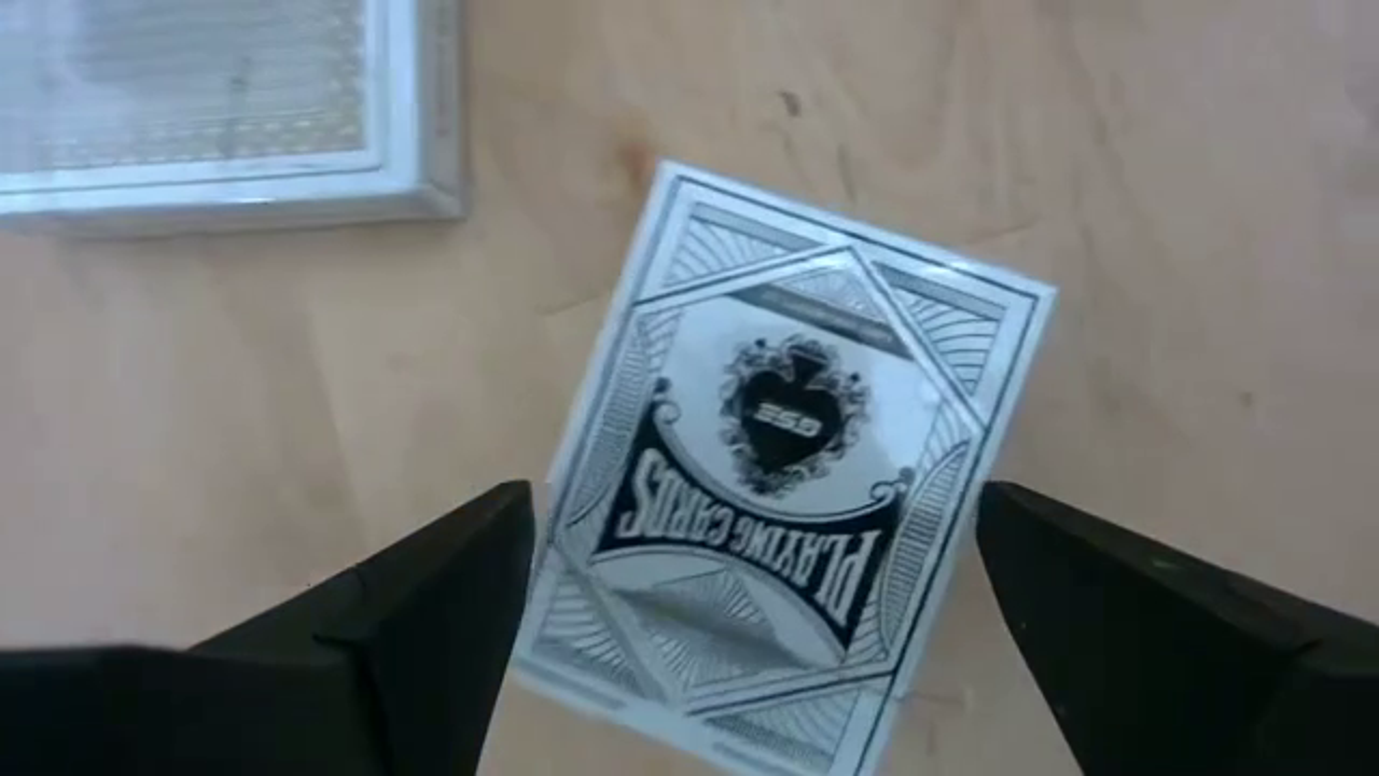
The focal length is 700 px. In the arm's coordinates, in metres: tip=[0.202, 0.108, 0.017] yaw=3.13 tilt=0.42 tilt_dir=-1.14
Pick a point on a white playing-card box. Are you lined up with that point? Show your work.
White playing-card box: pixel (776, 462)
Spot straight below the gripper: (763, 504)
Offset right in the picture ≈ 0.002 m
Offset up in the picture ≈ 0.007 m
Picture right, in the arm's axes = (cos(yaw), sin(yaw)) = (cos(3.13), sin(3.13)) = (-1.000, 0.012)
Picture up, in the arm's axes = (-sin(yaw), cos(yaw)) = (-0.012, -1.000)
Move = offset right × picture right + offset up × picture up = 0.002 × (-1.000, 0.012) + 0.007 × (-0.012, -1.000) = (-0.002, -0.007) m
Target = tip + move = (0.202, 0.108) + (-0.002, -0.007) = (0.200, 0.101) m
Length of the move = √((-0.002)² + (-0.007)²) = 0.007 m
Lined up (within 0.02 m)? 0.007 < 0.02, so yes
